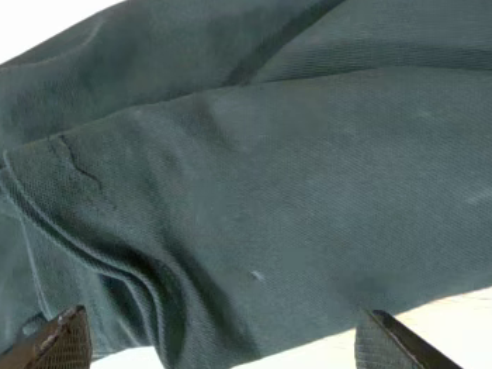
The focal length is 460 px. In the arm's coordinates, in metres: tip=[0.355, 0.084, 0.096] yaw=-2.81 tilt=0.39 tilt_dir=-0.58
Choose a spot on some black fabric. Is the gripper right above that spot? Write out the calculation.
Black fabric: at (295, 126)
Going straight down, the gripper lands at: (289, 221)
Offset right in the picture ≈ 0.003 m
Offset up in the picture ≈ 0.038 m
Picture right, in the arm's axes = (cos(yaw), sin(yaw)) = (cos(-2.81), sin(-2.81)) = (-0.946, -0.326)
Picture up, in the arm's axes = (-sin(yaw), cos(yaw)) = (0.326, -0.946)
Move = offset right × picture right + offset up × picture up = 0.003 × (-0.946, -0.326) + 0.038 × (0.326, -0.946) = (0.010, -0.037) m
New position = tip + move = (0.355, 0.084) + (0.010, -0.037) = (0.365, 0.047) m
Distance to move = √(0.010² + (-0.037)²) = 0.038 m
Lined up (within 0.02 m)? 0.038 ≥ 0.02, so no
